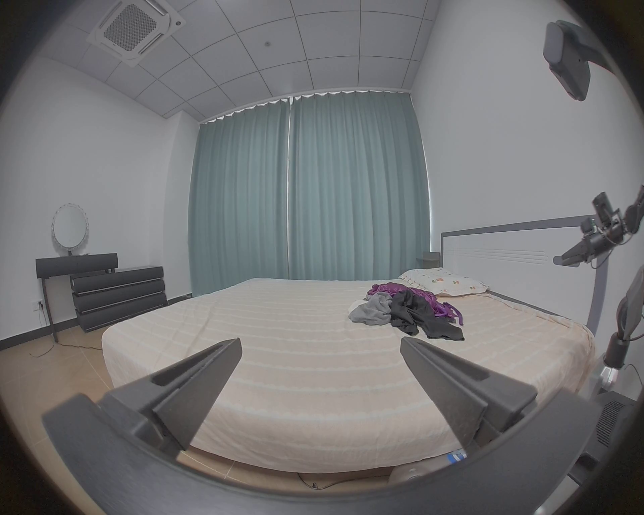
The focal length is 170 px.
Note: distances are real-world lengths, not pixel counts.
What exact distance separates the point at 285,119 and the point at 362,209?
1.641 m

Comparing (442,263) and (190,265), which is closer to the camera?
(442,263)

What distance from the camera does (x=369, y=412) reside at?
0.270 meters

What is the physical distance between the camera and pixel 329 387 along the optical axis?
350mm

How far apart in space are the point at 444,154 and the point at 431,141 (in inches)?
13.61

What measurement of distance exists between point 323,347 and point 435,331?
41.2 centimetres

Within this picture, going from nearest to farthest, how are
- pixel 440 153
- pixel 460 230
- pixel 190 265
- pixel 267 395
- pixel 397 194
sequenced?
pixel 267 395
pixel 460 230
pixel 440 153
pixel 397 194
pixel 190 265

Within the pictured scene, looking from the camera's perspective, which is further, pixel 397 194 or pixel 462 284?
pixel 397 194

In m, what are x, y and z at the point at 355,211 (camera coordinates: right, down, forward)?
(0.373, -0.521, 1.903)

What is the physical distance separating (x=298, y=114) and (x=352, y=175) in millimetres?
1183

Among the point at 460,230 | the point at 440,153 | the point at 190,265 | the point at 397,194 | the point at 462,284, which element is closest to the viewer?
the point at 462,284

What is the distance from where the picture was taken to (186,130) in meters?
1.897

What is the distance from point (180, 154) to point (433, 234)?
360.6 centimetres

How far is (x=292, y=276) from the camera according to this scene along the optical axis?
6.682ft

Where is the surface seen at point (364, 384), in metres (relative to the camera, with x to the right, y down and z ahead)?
(0.102, 0.306, 0.354)

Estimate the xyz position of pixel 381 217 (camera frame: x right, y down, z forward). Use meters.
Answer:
(0.677, -0.450, 1.875)

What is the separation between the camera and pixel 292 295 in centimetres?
114.2

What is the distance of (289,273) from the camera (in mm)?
2043

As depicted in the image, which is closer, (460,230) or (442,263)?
(460,230)

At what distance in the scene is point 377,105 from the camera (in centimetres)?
177.8

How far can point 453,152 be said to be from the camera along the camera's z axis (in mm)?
1187

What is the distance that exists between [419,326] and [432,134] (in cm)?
202.6

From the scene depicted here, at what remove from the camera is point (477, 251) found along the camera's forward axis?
99.8 centimetres
